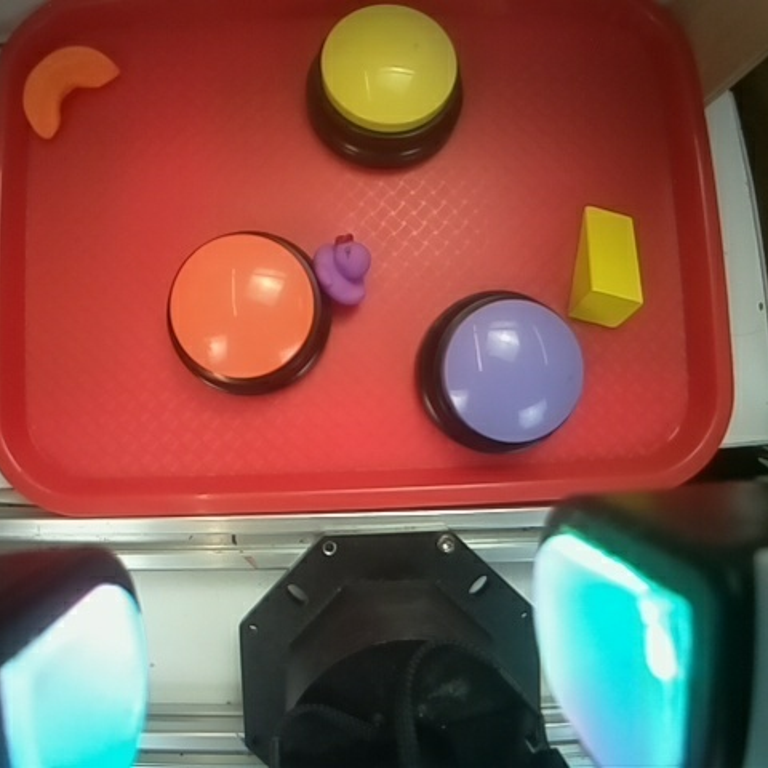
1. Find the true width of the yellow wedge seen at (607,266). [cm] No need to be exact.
3 centimeters
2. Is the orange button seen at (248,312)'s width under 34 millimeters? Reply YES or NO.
NO
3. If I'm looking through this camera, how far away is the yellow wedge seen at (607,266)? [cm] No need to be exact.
28 centimeters
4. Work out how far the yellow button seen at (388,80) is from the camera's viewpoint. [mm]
263 millimeters
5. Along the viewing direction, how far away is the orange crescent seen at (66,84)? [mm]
281 millimeters
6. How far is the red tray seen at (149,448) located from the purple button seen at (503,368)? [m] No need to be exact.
0.19 meters
